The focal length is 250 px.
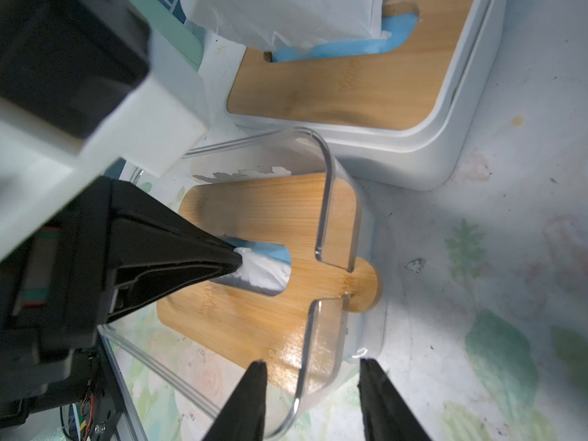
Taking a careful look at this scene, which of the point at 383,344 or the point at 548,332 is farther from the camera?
the point at 383,344

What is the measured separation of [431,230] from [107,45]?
180 mm

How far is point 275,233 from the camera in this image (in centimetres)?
15.6

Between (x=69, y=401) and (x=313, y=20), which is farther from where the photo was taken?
(x=69, y=401)

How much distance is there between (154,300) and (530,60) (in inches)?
10.92

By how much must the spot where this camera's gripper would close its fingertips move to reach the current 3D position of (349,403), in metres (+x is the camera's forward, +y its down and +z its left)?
(0.077, 0.068, -0.034)

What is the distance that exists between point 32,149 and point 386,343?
0.19 metres

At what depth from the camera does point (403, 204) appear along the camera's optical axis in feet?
0.60

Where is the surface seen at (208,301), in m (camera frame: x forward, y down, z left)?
(0.180, 0.055, 0.061)

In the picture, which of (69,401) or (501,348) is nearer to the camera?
(501,348)

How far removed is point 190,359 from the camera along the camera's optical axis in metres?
0.28

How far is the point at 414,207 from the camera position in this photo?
0.18 metres

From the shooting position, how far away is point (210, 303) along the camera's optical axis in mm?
178

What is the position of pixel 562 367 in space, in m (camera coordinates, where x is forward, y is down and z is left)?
(0.117, 0.070, -0.138)

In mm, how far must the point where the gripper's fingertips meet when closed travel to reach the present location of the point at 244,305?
75

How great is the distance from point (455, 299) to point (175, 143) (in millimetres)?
170

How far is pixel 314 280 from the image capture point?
0.13 metres

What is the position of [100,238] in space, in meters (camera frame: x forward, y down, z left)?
(0.111, 0.007, 0.083)

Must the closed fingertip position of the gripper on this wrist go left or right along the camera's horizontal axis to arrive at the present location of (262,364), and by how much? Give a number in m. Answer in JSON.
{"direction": "left", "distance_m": 0.017}

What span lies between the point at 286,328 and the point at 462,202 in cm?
13.7

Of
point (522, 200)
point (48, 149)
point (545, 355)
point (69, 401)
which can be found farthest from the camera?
point (69, 401)

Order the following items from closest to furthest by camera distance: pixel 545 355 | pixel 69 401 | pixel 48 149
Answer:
pixel 48 149 < pixel 545 355 < pixel 69 401

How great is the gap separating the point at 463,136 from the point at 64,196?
203 mm

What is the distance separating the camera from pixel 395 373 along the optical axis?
15.9 cm

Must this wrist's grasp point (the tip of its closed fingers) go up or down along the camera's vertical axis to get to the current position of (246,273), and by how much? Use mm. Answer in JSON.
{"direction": "up", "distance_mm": 20}

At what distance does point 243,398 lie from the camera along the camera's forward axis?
73 millimetres

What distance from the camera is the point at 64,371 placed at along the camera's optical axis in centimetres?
10.0
